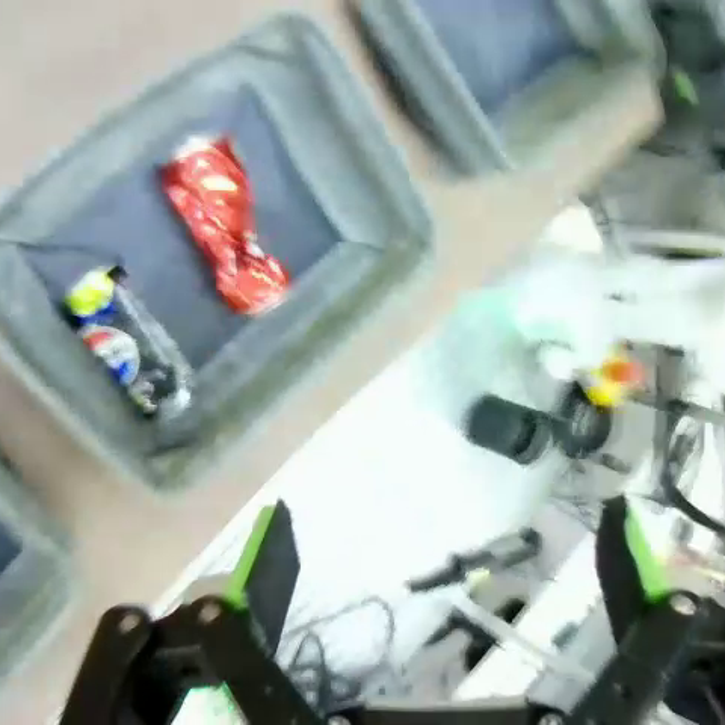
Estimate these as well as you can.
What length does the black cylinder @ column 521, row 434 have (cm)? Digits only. 12.0
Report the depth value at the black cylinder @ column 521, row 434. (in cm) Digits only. 74.7
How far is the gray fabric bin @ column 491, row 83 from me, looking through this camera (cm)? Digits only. 48.7
